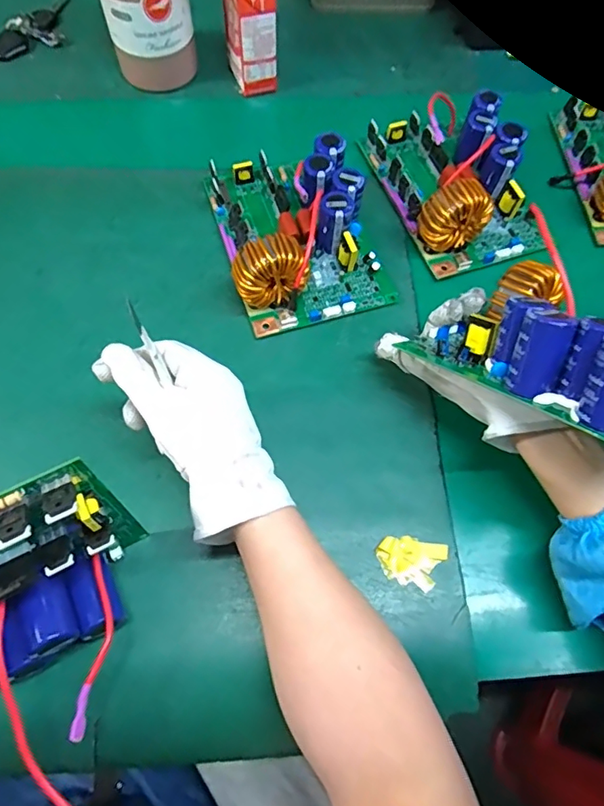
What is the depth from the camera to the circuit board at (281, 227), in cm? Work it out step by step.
Opposite edges: (263, 150), (309, 325)
True size across the view ≈ 16.9 cm
Apparent size = √((309 - 263)² + (325 - 150)²) = 181 px
Focal length ≈ 510 px
Depth = focal length × true size / apparent size = 510 × 16.9 / 181 = 47.6 cm
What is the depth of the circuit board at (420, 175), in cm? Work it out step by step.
Opposite edges: (437, 91), (531, 254)
True size across the view ≈ 18.8 cm
Apparent size = √((531 - 437)² + (254 - 91)²) = 188 px
Depth = focal length × true size / apparent size = 510 × 18.8 / 188 = 51.0 cm
